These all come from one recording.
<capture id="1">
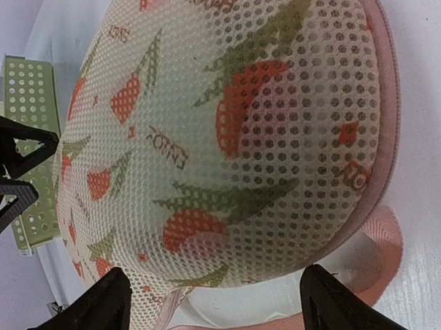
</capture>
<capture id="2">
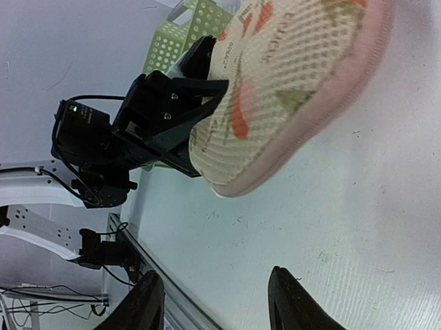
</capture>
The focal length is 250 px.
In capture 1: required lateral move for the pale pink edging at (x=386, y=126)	right
